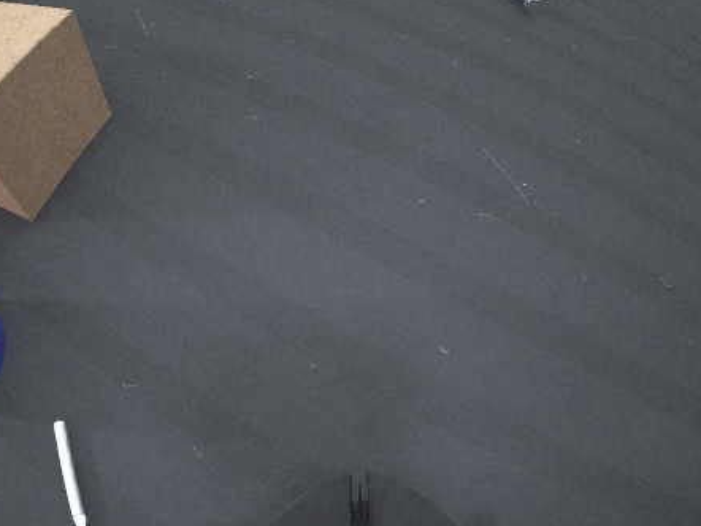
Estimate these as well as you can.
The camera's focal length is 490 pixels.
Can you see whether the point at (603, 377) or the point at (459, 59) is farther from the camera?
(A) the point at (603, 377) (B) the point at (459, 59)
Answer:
B
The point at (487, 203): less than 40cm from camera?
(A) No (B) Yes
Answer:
B
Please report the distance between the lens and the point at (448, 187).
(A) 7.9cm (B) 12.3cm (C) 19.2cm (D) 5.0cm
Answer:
C
